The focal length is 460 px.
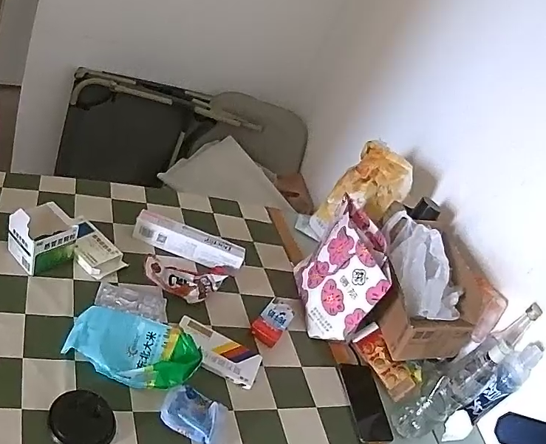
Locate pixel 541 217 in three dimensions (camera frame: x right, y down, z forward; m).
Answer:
(0.485, -0.034, 0.722)

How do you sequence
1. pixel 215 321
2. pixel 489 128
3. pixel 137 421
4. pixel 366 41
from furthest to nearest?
pixel 366 41, pixel 489 128, pixel 215 321, pixel 137 421

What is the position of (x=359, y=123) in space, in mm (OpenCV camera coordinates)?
(238, -274, 1217)

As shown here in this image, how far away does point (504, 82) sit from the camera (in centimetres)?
80.5

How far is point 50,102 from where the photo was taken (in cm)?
124.3

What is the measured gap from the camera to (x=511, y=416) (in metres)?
0.194

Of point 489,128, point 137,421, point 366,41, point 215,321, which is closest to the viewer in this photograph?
point 137,421

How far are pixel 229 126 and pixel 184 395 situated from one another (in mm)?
998

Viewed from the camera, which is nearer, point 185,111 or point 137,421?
point 137,421

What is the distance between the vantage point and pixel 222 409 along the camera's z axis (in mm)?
510

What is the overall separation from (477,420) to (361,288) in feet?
1.096

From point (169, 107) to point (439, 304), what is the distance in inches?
36.86

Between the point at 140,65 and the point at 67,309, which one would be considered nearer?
the point at 67,309

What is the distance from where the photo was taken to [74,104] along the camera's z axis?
1.197 metres

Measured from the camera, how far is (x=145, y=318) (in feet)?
1.765

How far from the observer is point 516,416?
0.193 meters

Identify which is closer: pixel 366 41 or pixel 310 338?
pixel 310 338

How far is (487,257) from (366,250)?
1.078 feet

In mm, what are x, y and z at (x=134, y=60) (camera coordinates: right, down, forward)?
(-386, -492, 1249)

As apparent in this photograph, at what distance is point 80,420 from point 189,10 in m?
1.137

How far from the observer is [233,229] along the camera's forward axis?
852 millimetres

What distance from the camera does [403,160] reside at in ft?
2.755

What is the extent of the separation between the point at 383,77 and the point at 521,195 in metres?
0.516
